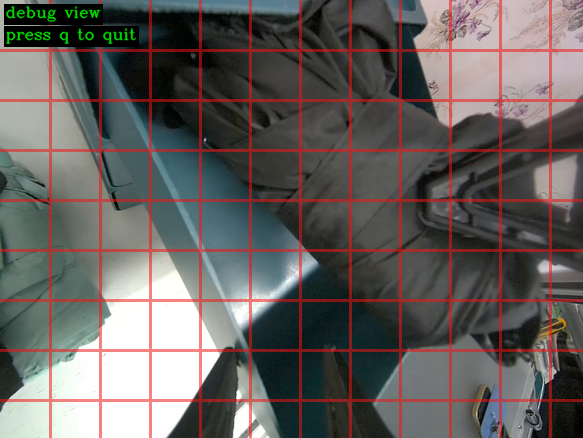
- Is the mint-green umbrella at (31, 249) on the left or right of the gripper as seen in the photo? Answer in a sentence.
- The mint-green umbrella at (31, 249) lies to the gripper's left.
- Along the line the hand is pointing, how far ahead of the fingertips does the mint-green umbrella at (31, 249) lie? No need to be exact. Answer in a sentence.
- Moving straight along its axis, the tool tip reaches the level of the mint-green umbrella at (31, 249) after 0.08 m.
